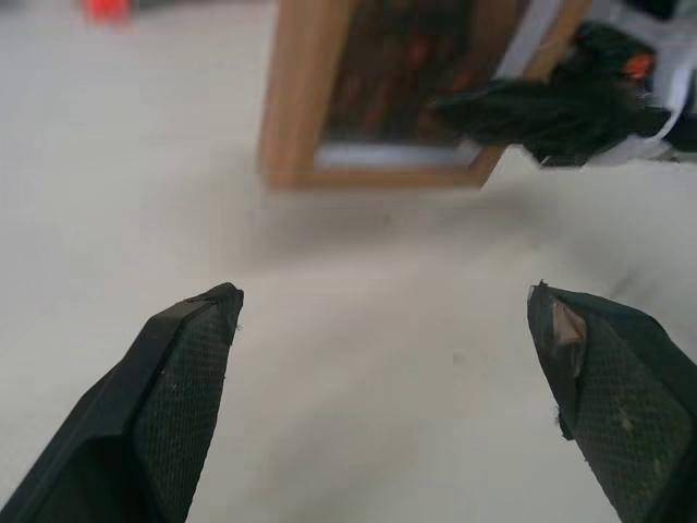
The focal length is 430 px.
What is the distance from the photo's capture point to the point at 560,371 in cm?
8.7

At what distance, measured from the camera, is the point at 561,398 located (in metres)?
0.087

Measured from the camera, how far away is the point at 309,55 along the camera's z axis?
5.82 inches

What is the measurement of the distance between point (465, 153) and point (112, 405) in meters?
0.193

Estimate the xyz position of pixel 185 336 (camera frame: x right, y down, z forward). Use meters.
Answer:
(-0.028, 0.013, 0.073)

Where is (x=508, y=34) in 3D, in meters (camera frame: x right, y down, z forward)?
(0.064, -0.093, 0.172)

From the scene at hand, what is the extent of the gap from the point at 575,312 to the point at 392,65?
0.122 m

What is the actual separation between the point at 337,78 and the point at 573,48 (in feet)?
0.360

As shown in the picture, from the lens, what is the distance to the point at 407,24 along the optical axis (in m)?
0.155

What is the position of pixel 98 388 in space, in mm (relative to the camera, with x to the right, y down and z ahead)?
(-37, 19, 63)

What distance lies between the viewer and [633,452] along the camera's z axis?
6.6 cm

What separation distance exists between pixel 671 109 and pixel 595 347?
0.172m

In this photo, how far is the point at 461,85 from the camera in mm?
179

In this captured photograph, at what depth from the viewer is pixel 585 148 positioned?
196mm

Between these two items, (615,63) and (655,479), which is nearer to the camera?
(655,479)

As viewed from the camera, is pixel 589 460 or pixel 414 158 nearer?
pixel 589 460

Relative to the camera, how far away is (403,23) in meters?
0.154

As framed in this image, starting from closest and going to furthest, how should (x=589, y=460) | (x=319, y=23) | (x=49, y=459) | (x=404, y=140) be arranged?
(x=49, y=459) < (x=589, y=460) < (x=319, y=23) < (x=404, y=140)

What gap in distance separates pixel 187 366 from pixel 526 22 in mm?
180

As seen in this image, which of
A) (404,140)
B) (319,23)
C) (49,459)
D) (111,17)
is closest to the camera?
(49,459)

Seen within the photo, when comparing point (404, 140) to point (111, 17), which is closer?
point (404, 140)

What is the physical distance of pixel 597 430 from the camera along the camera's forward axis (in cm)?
7.5
